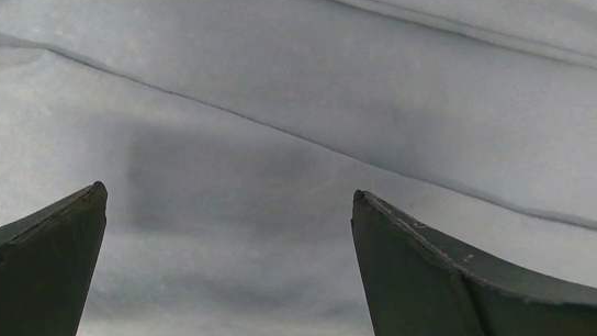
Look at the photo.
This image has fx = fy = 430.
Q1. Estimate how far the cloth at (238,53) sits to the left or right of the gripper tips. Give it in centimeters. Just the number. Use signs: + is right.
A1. 0.3

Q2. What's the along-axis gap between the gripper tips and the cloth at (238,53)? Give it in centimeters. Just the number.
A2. 5.1

